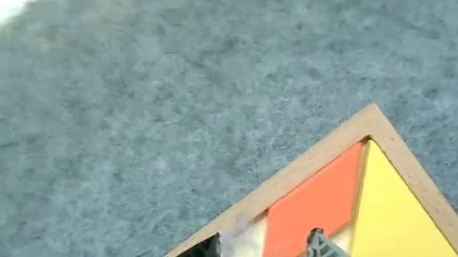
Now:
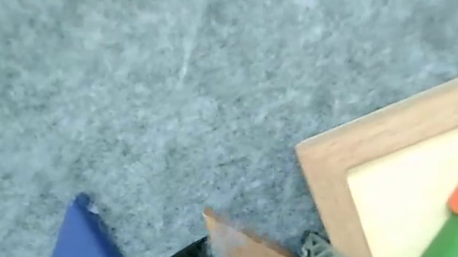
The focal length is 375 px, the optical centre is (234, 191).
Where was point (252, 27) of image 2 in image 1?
[141, 181]
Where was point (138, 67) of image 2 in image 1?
[88, 209]
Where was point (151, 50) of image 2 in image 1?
[93, 200]
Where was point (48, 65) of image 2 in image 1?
[43, 215]
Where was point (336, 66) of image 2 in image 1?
[188, 194]
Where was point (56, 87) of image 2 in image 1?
[47, 225]
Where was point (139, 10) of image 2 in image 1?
[85, 182]
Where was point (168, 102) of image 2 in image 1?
[105, 225]
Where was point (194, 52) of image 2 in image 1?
[115, 198]
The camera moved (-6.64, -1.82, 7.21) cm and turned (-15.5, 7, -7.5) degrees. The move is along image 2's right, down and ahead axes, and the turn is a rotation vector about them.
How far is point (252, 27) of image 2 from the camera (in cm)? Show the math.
Match in image 1: (141, 181)
Lens distortion: small
Without the rotation = (141, 181) rotated by (15.5, -7, 7.5) degrees = (94, 57)
Disparity in x = 94 - 252 = -158 px
Pixels from centre = 94 - 234 = -140 px
Depth = (focal length · move right - pixels from centre · move ahead) / disparity = (375 · (-6.64) - (-140) · 7.21) / (-158) = (-2490 - (-1009.4)) / (-158) = -1480.6 / (-158) = 9.4 cm
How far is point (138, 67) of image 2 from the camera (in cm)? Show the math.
Match in image 1: (88, 209)
Lens distortion: small
Without the rotation = (88, 209) rotated by (15.5, -7, 7.5) degrees = (32, 80)
Disparity in x = 32 - 138 = -106 px
Pixels from centre = 32 - 234 = -202 px
Depth = (focal length · move right - pixels from centre · move ahead) / disparity = (375 · (-6.64) - (-202) · 7.21) / (-106) = (-2490 - (-1456.42)) / (-106) = -1033.58 / (-106) = 9.8 cm
